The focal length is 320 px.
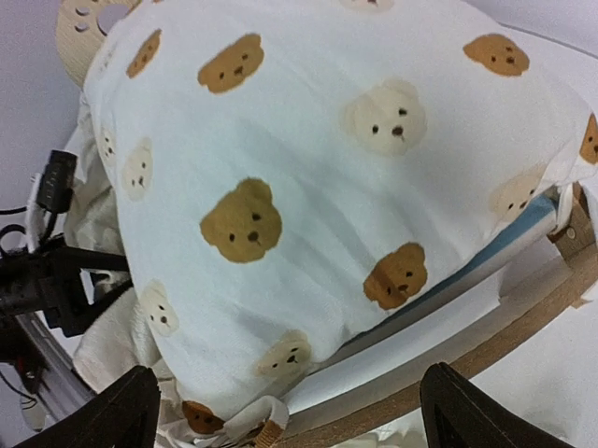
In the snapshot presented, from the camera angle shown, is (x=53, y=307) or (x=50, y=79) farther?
(x=50, y=79)

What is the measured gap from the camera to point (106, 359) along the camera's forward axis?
17.8 centimetres

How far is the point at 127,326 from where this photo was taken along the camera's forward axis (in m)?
0.20

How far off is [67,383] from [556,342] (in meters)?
0.61

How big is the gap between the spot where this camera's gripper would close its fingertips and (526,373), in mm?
268

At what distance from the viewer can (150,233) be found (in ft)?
0.51

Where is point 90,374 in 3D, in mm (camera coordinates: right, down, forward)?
(-136, 101, 170)

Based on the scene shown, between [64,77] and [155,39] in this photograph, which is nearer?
[155,39]

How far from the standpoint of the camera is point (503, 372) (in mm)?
230

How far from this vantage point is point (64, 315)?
0.631ft

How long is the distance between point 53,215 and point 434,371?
0.944 feet

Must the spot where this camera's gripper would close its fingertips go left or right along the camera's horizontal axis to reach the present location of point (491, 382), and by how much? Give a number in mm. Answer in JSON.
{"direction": "right", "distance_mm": 183}

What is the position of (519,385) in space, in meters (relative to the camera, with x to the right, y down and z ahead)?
(0.210, 0.150, 0.221)

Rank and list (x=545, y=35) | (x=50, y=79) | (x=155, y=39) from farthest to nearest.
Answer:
(x=50, y=79) > (x=545, y=35) > (x=155, y=39)

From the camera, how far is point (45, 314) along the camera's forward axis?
200 mm

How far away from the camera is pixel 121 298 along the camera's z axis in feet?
0.69

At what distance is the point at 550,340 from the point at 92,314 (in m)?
0.40

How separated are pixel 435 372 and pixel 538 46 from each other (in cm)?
50.0

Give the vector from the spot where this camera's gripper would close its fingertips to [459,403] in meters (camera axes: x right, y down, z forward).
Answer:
(0.048, -0.002, -0.021)

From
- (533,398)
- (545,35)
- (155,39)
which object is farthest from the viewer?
(545,35)

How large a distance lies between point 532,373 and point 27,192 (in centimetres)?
86.4

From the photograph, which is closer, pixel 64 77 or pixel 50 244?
pixel 50 244

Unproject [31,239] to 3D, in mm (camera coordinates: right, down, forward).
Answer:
(-220, 12, 209)

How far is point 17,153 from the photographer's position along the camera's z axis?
47.1cm

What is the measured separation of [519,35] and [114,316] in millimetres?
596

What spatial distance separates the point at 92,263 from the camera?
0.21 metres

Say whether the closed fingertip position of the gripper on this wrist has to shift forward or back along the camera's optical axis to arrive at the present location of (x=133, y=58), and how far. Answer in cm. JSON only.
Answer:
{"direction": "forward", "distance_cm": 9.2}
